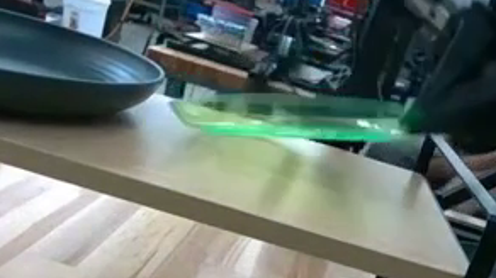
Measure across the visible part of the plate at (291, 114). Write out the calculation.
Real span ≈ 14.5 cm
Opposite edges: (173, 111), (401, 121)
Span in pixels = sqrt((401 - 173)^2 + (121 - 111)^2) = 228 px
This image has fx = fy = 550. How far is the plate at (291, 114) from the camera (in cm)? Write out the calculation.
Depth = focal length * real span / span in pixels = 550 * 14.5 / 228 = 35.0 cm
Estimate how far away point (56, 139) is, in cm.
26.5
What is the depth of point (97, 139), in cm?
28.4
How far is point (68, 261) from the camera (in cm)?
45.1
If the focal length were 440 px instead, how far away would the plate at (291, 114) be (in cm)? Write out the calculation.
Depth = focal length * real span / span in pixels = 440 * 14.5 / 228 = 28.0 cm
